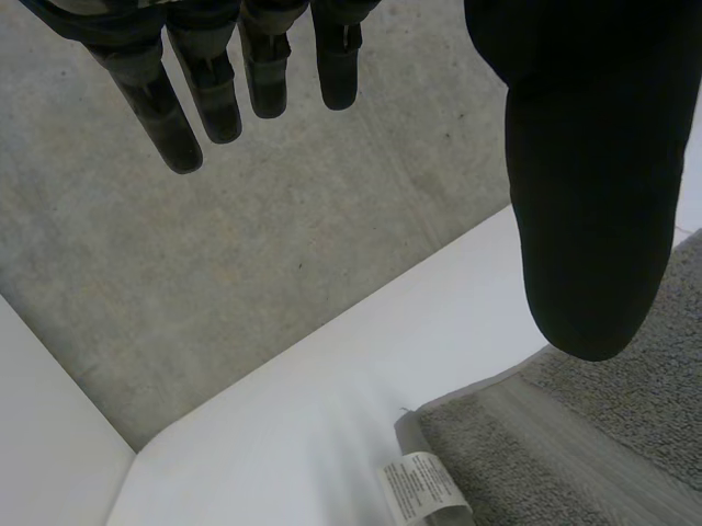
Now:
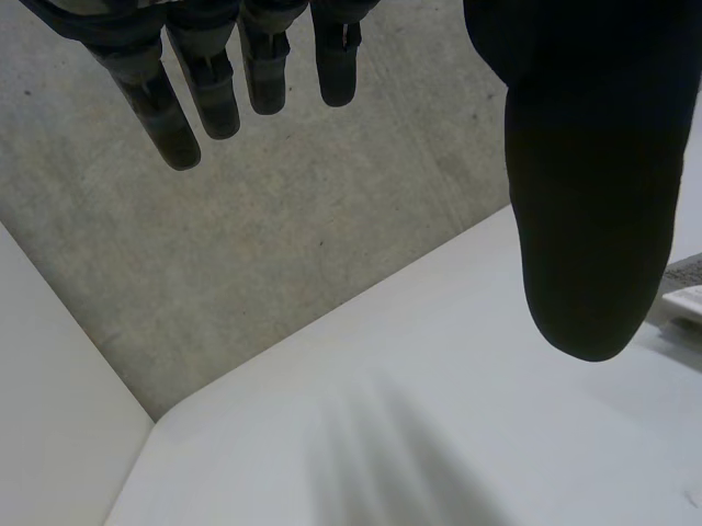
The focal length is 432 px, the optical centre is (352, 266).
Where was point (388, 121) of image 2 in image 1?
[363, 142]
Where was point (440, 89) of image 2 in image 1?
[413, 109]
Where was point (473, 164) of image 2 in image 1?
[448, 182]
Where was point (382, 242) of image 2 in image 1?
[361, 262]
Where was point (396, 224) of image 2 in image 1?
[374, 243]
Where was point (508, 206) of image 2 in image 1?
[486, 220]
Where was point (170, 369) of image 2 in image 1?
[151, 399]
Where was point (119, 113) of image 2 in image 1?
[90, 142]
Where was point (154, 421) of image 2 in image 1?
[135, 451]
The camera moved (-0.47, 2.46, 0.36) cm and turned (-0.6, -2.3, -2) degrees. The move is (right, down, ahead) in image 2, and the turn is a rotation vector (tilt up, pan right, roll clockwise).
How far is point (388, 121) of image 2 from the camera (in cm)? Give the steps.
Same point in image 1: (363, 142)
Lens distortion: small
With the camera's turn undone = (363, 142) rotated by (0.6, 2.3, 2) degrees = (385, 138)
Shift in y = 138 - 121 = 17 px
Pixels from centre = 138 - 266 = -128 px
Depth = (focal length * move down - pixels from centre * move ahead) / shift = (432 * 2.46 - (-128) * 0.36) / 17 = (1062.72 - (-46.08)) / 17 = 1108.8 / 17 = 65.2 cm
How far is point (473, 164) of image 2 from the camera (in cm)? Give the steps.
Same point in image 1: (448, 182)
Lens distortion: small
With the camera's turn undone = (448, 182) rotated by (0.6, 2.3, 2) degrees = (470, 180)
Shift in y = 180 - 164 = 16 px
Pixels from centre = 180 - 266 = -86 px
Depth = (focal length * move down - pixels from centre * move ahead) / shift = (432 * 2.46 - (-86) * 0.36) / 16 = (1062.72 - (-30.96)) / 16 = 1093.68 / 16 = 68.4 cm
